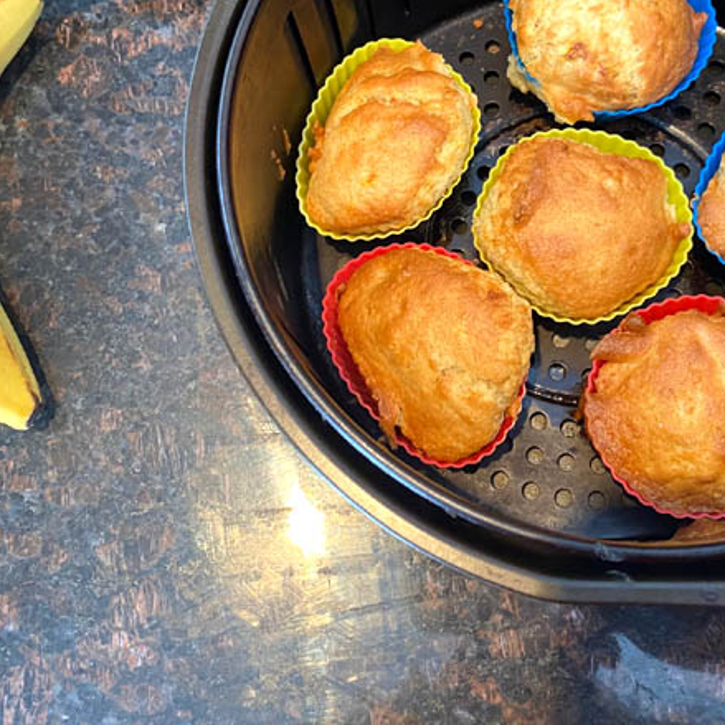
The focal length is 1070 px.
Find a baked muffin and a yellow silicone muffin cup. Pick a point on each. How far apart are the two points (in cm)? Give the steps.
Baked muffin: pixel (692, 410), depth ~ 31.4 cm
Yellow silicone muffin cup: pixel (621, 152), depth ~ 35.8 cm
Gap across the image ~ 7.9 cm
Depth gap = 35.8 - 31.4 = 4.4 cm
Distance = sqrt(gap across the image**2 + depth gap**2) = sqrt(7.9**2 + 4.4**2) = 9.0 cm
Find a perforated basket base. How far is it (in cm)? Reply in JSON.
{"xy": [560, 357], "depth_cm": 35.3}
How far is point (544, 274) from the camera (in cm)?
33.1
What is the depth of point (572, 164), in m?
0.334
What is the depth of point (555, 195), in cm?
33.1
